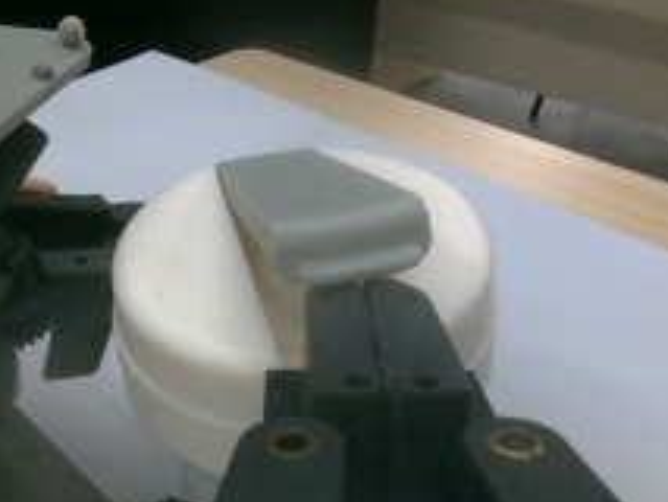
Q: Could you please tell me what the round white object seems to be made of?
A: It looks like plastic.
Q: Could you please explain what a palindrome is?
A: A palindrome is a word or phrase that reads the same forwards and backwards, such as "level".
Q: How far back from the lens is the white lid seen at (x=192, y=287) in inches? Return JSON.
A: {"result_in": 4.3}
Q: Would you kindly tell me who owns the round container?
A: Sorry, the photo can't show that.
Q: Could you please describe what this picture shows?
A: Dark robotic gripper parts are near a round white container with a raised grey flap on top, resting on a pale sheet over a light wooden table.
